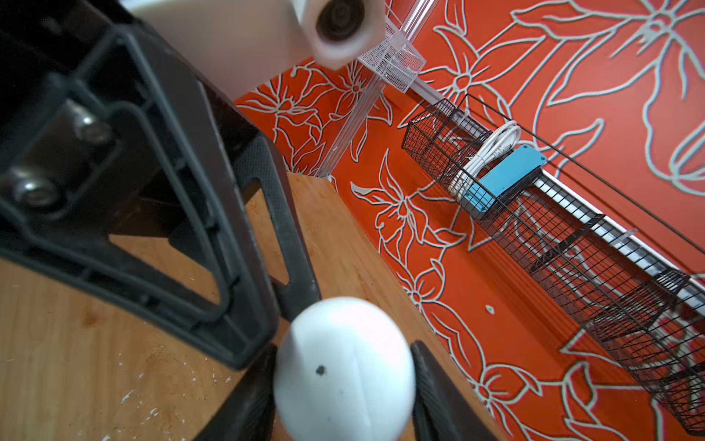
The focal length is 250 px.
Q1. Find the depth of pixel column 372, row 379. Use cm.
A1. 7.7 cm

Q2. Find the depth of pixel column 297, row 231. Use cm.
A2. 9.9 cm

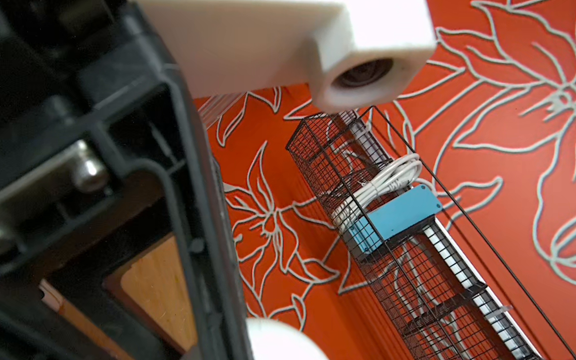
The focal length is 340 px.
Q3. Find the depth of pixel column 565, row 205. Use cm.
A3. 54.7 cm

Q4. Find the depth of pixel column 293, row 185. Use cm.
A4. 74.3 cm

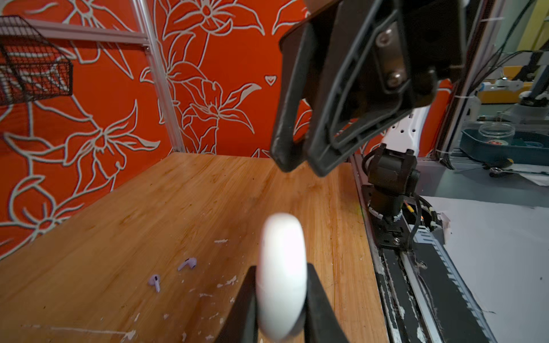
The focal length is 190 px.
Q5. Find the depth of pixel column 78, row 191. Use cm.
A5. 52.5 cm

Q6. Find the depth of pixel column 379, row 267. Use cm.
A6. 33.7 cm

